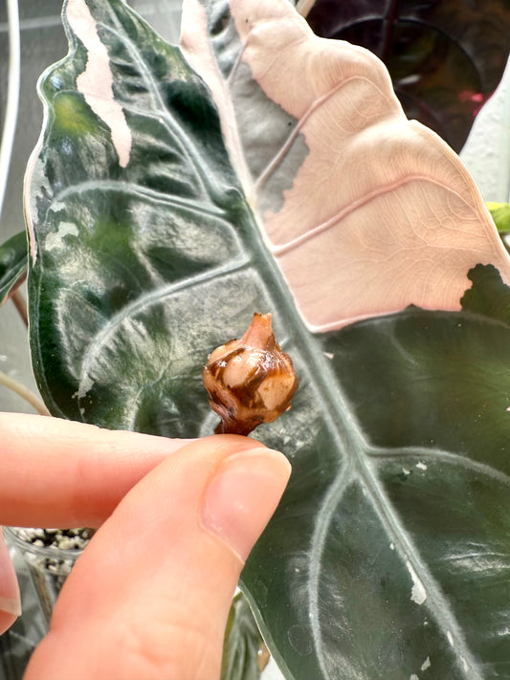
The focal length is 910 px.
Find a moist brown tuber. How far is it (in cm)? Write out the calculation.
Pixel: (250, 379)
Edge pixels: (234, 433), (268, 314)
Apparent span = √((268 − 234)² + (433 − 314)²) = 124 px
Physical span ≈ 1.6 cm
Distance from the camera = focal length × physical span ÷ apparent span = 910 × 1.6 ÷ 124 = 11.7 cm
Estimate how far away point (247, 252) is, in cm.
16.4
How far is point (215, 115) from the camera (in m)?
0.17
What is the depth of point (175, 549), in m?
0.11
